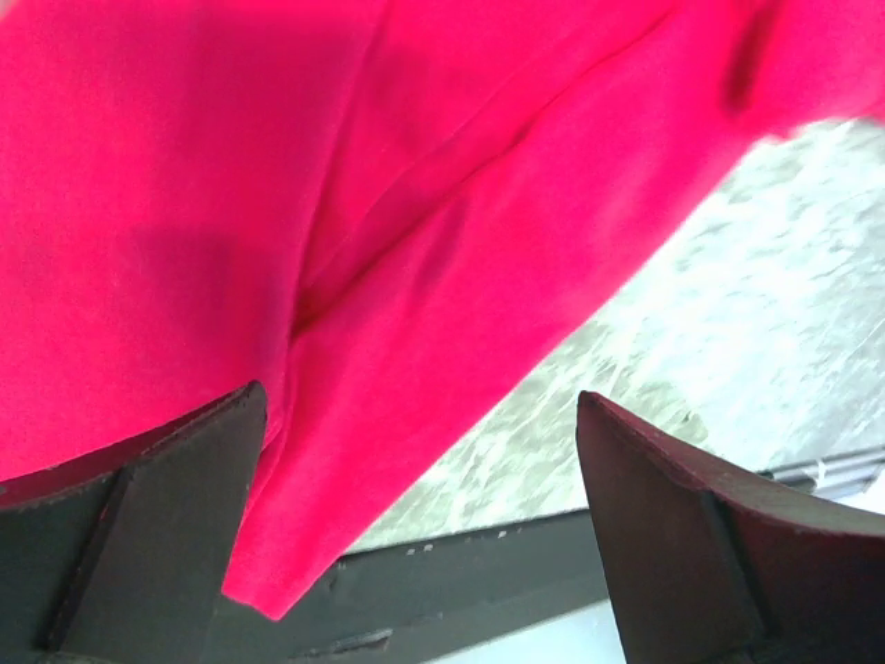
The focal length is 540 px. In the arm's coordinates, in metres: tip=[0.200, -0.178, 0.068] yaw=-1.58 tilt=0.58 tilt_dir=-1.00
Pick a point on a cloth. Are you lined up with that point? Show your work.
Cloth: pixel (361, 206)
Going straight down, the gripper lands at: (347, 306)
Error right in the picture ≈ 0.009 m
Error up in the picture ≈ 0.035 m
Picture right, in the arm's axes = (cos(yaw), sin(yaw)) = (cos(-1.58), sin(-1.58)) = (-0.009, -1.000)
Picture up, in the arm's axes = (-sin(yaw), cos(yaw)) = (1.000, -0.009)
Move = error right × picture right + error up × picture up = 0.009 × (-0.009, -1.000) + 0.035 × (1.000, -0.009) = (0.035, -0.009) m
Target = tip + move = (0.200, -0.178) + (0.035, -0.009) = (0.235, -0.187) m
Length of the move = √(0.035² + (-0.009)²) = 0.036 m
Lined up (within 0.02 m)? 0.036 ≥ 0.02, so no
